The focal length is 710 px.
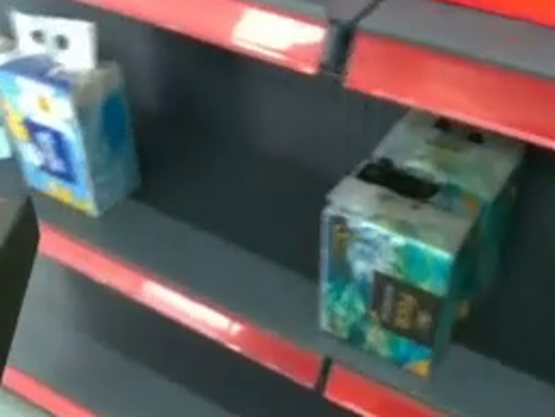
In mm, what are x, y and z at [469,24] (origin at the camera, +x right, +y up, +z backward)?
(136, 130, -516)

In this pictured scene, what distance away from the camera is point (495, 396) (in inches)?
28.65

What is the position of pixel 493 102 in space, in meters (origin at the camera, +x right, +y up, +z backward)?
(0.143, 0.069, -0.479)

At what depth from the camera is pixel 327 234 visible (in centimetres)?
68.5

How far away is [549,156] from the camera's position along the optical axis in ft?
2.50

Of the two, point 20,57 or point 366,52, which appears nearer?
point 366,52

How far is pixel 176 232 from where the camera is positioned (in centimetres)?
88.9

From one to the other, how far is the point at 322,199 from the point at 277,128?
0.371 feet

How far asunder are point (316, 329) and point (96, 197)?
0.32 meters

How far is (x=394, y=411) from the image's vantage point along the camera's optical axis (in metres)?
0.73

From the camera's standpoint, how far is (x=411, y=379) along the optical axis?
738mm

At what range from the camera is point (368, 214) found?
2.151 ft

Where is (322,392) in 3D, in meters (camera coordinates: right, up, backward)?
(0.049, -0.198, -0.762)

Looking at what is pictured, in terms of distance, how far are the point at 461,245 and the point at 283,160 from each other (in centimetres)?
37.4

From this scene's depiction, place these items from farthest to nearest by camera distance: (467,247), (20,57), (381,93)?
(20,57) → (467,247) → (381,93)

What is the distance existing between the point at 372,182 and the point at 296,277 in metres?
0.19

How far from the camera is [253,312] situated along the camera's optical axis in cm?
79.9

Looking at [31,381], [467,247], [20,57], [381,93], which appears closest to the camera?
[381,93]

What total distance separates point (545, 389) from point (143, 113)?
656mm

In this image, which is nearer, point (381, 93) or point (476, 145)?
point (381, 93)

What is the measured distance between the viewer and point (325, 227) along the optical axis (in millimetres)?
682

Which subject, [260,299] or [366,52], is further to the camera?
[260,299]

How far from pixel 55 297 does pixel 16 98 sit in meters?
0.46
